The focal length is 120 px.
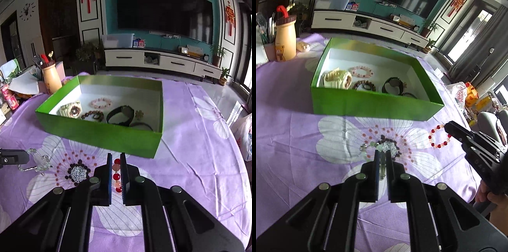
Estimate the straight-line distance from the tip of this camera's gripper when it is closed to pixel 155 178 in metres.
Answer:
0.105

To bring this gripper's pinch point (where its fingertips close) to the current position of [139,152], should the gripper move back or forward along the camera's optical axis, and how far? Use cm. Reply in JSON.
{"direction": "forward", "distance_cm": 8.7}

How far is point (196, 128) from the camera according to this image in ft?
0.917

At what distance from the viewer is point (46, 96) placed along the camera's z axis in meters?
0.412

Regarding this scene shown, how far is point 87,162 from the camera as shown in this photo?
21.3cm

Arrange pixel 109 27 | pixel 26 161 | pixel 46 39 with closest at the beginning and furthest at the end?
pixel 26 161
pixel 109 27
pixel 46 39

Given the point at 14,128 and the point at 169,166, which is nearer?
the point at 169,166

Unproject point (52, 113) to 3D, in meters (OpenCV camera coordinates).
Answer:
(-0.197, -0.033, 0.279)

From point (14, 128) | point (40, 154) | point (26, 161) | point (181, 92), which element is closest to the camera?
point (26, 161)

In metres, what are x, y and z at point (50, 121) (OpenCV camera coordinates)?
(-0.163, -0.010, 0.221)

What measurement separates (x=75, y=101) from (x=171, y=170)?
34.4cm

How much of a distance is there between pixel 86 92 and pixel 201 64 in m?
1.924

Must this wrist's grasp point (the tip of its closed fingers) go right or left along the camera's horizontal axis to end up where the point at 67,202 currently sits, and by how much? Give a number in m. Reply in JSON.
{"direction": "left", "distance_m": 0.030}

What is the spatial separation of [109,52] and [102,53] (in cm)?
17.2

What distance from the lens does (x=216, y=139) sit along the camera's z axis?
25.1cm

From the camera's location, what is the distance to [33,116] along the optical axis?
1.032 ft

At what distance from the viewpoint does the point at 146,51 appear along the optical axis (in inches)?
58.54

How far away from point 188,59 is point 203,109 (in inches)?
64.02

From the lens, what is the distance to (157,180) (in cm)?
18.9

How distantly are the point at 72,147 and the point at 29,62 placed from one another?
317.9cm

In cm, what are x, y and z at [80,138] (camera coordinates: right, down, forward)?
(-9.3, 2.4, 23.1)

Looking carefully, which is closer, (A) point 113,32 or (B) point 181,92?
(B) point 181,92

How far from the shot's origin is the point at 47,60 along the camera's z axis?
0.343 m

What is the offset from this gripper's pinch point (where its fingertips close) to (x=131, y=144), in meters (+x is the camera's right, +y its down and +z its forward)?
(0.019, -0.005, 0.074)

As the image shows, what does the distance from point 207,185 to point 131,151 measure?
171mm

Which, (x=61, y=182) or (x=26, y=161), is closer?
(x=26, y=161)

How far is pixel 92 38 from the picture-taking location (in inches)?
62.67
